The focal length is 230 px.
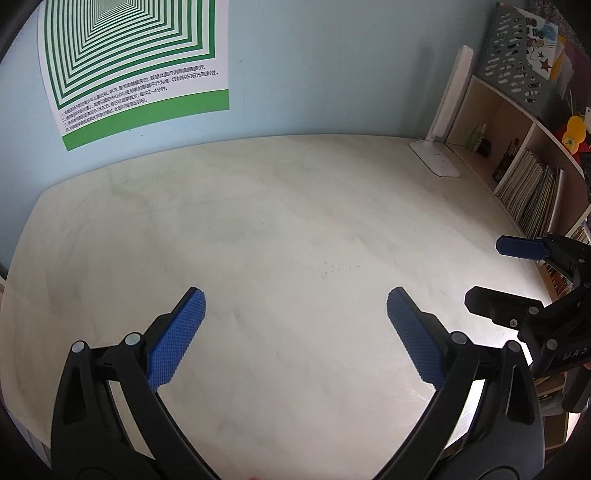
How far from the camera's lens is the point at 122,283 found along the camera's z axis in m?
0.28

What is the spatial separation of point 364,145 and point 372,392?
0.56 metres

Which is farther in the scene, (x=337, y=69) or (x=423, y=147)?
(x=423, y=147)

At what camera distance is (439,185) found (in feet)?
1.66

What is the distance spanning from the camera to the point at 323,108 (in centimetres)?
50.9

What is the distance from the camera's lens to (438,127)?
54.7cm

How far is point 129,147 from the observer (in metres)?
0.43

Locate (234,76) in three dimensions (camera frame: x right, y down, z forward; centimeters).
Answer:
(-13.0, -32.8, 38.0)

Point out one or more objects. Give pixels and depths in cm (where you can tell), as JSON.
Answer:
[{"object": "worktop", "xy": [296, 229], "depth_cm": 37.3}, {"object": "wall poster", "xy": [137, 67]}]

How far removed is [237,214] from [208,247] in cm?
7.9

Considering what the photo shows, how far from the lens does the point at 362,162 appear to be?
0.51m

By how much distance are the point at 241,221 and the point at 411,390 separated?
1.229ft

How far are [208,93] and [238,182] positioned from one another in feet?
0.71

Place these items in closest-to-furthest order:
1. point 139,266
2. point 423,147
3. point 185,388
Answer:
point 185,388 → point 139,266 → point 423,147

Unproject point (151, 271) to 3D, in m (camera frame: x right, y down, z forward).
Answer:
(-0.226, 0.059, 0.299)

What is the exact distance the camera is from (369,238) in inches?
14.86

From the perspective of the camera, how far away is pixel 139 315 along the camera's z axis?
0.26m

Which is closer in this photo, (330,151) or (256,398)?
(256,398)
